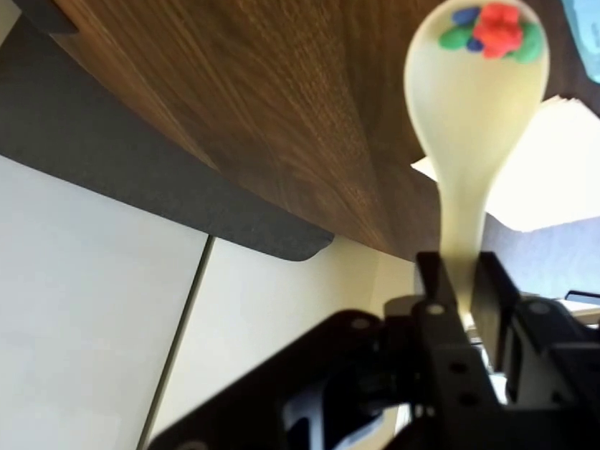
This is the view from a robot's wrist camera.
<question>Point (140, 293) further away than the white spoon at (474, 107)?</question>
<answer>yep</answer>
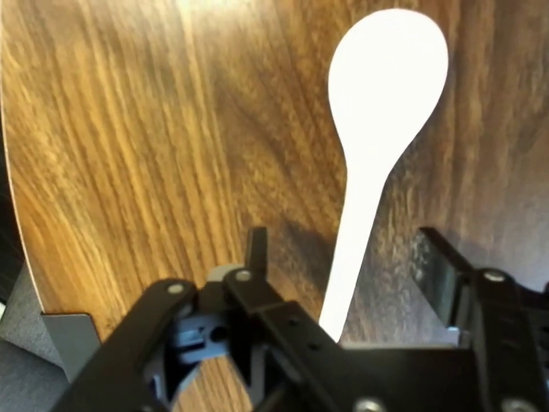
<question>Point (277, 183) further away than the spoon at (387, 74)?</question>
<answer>yep</answer>
